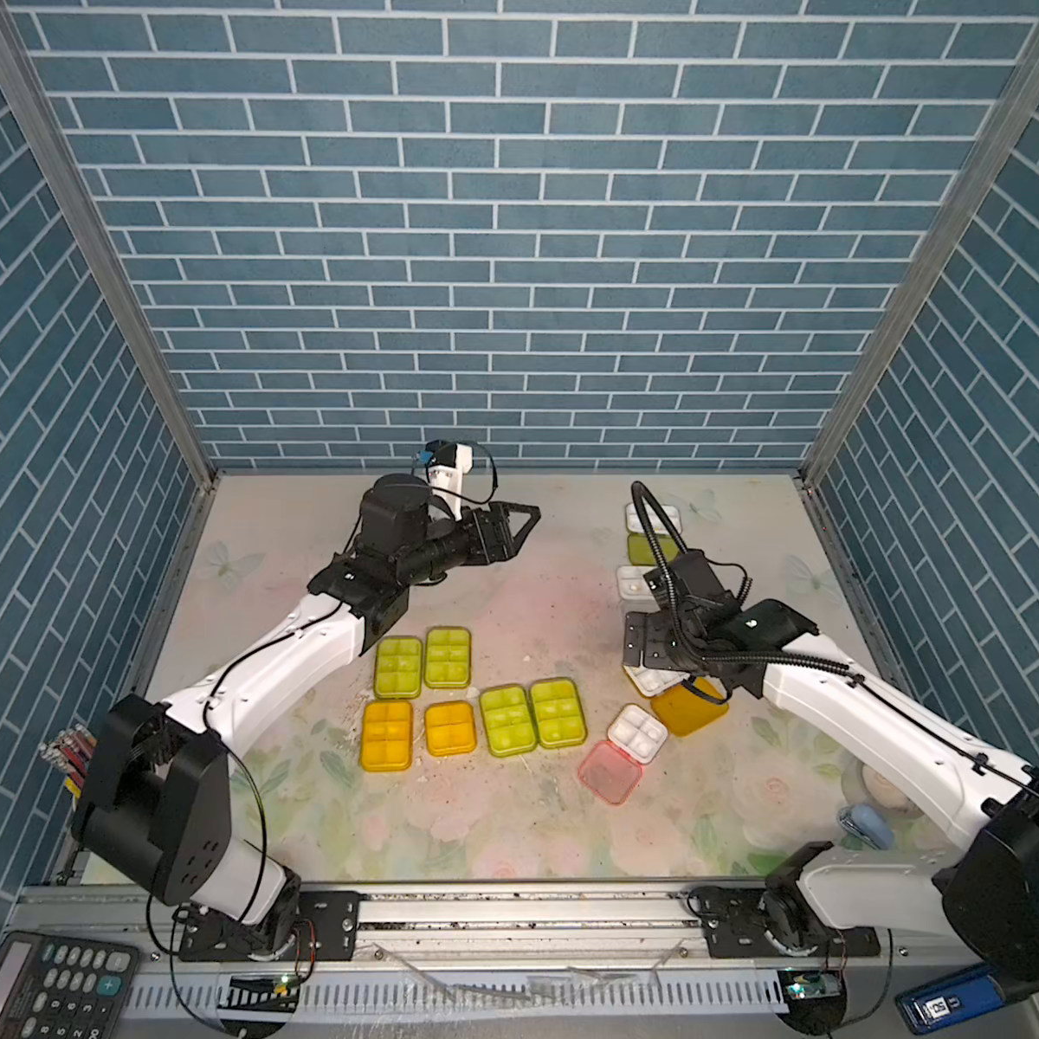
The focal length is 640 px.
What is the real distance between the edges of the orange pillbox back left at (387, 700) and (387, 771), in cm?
9.5
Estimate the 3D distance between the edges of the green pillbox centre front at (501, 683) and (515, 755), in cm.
10.4
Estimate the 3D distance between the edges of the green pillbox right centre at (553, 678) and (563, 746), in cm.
9.8
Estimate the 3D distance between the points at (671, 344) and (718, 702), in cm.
63.4
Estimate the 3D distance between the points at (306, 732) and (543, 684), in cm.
34.9
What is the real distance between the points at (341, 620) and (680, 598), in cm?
33.3
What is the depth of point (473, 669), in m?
0.97
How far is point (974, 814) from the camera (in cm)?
42.5
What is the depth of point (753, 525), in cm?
117.6
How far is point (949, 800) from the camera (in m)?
0.44
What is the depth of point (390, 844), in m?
0.82
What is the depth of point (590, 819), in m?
0.84
